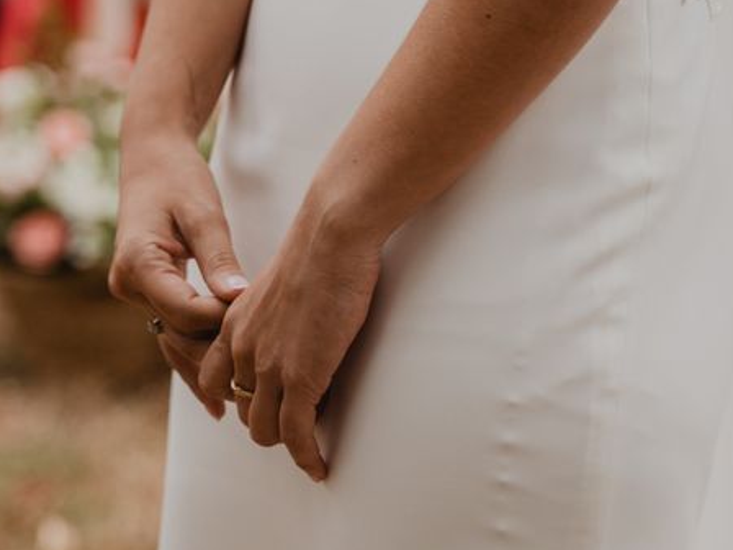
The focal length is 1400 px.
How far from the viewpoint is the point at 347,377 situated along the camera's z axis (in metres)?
0.90

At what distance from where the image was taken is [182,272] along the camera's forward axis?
987 mm

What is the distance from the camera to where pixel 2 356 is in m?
3.62

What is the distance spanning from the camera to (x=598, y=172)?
2.71 feet

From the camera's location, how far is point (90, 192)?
3.54m

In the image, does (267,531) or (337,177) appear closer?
(337,177)

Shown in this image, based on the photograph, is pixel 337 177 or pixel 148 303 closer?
pixel 337 177

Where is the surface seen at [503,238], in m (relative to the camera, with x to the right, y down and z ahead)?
(0.08, -0.02, 0.84)

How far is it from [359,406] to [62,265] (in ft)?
8.76

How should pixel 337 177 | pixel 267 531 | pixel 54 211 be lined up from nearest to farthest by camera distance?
pixel 337 177 < pixel 267 531 < pixel 54 211

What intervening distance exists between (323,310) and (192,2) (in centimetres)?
31

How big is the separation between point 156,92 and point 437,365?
342mm

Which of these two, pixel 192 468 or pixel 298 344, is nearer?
pixel 298 344

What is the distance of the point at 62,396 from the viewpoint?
11.2ft

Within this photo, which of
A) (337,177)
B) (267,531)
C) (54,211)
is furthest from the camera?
(54,211)

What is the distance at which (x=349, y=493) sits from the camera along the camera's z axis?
900mm

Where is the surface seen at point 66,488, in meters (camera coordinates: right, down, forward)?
(-0.66, 0.47, 3.06)

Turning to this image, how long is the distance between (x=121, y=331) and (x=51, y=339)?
0.20 meters

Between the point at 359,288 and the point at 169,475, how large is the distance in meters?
0.33

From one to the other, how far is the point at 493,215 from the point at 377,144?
0.28 ft

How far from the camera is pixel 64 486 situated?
121 inches

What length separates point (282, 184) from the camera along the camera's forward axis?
0.95 metres

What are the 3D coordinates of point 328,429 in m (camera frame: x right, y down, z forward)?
(-0.03, 0.10, 0.92)
